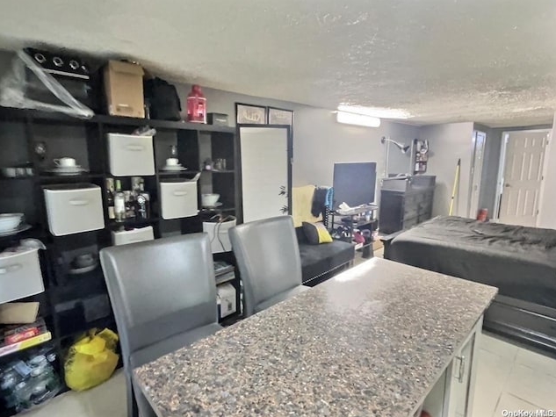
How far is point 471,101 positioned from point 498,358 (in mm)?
2527

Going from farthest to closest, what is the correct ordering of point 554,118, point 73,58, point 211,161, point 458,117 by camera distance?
1. point 458,117
2. point 554,118
3. point 211,161
4. point 73,58

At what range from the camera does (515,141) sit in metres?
6.23

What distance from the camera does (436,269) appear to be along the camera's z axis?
2714 millimetres

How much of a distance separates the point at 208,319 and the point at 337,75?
186 centimetres

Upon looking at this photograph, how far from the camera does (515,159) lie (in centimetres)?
626

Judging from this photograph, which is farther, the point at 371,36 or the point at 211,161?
the point at 211,161

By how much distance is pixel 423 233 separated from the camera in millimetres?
3158

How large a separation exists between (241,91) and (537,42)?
2129mm

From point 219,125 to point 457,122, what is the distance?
485 cm

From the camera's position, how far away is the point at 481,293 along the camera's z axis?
1.37 metres

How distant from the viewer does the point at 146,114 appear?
2127 millimetres

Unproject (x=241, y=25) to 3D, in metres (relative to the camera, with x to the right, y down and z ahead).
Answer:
(-0.17, -0.83, 1.37)

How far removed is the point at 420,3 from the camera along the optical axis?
1.16 meters

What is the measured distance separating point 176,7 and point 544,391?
2894mm

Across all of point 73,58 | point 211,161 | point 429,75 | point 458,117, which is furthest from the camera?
point 458,117

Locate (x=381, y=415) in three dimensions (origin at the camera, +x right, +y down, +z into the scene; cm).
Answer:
(24, 49, 71)

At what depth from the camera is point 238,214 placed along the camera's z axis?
107 inches

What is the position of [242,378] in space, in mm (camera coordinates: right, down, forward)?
(-96, 467, 833)

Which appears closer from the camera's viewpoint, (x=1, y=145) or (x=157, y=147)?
(x=1, y=145)

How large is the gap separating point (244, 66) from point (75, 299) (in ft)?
6.15

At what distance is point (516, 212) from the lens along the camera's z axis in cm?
629

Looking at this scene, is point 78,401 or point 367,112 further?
point 367,112
